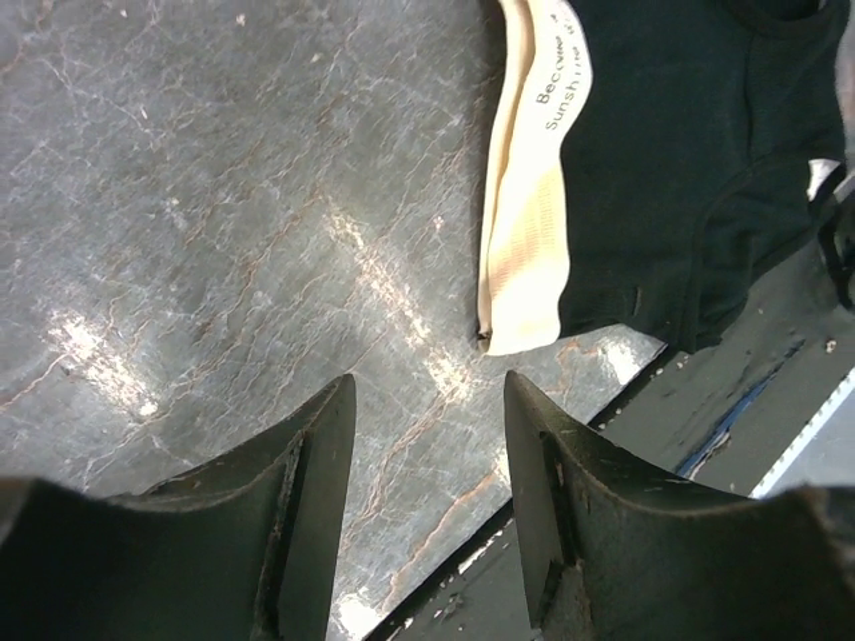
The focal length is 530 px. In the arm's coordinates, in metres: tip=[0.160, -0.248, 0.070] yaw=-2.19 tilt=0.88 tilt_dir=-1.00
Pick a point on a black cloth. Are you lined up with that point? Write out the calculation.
Black cloth: pixel (699, 130)
Going straight down, the gripper lands at: (367, 360)
Gap right in the picture ≈ 0.168 m
Gap up in the picture ≈ 0.104 m
Picture right, in the arm's axes = (cos(yaw), sin(yaw)) = (cos(-2.19), sin(-2.19)) = (-0.580, -0.814)
Picture up, in the arm's axes = (-sin(yaw), cos(yaw)) = (0.814, -0.580)
Move = gap right × picture right + gap up × picture up = 0.168 × (-0.580, -0.814) + 0.104 × (0.814, -0.580) = (-0.013, -0.197) m
Goal = tip + move = (0.160, -0.248) + (-0.013, -0.197) = (0.147, -0.445) m
Distance to move = √((-0.013)² + (-0.197)²) = 0.197 m
Lined up (within 0.02 m)? 0.197 ≥ 0.02, so no
